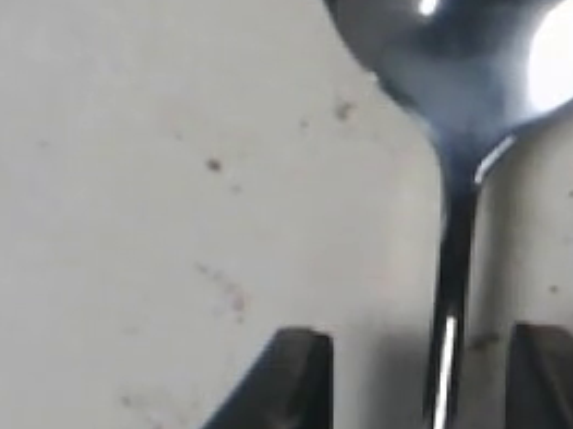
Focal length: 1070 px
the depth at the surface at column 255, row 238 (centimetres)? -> It's 13.2 centimetres away.
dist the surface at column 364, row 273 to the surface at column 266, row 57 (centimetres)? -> Roughly 2.9 centimetres in a straight line.
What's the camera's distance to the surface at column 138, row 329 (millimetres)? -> Close to 139 millimetres.
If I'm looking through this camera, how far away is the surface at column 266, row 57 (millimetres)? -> Somewhere near 124 millimetres.
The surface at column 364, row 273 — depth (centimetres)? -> Close to 13.0 centimetres.
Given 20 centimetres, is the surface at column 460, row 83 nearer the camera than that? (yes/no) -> yes
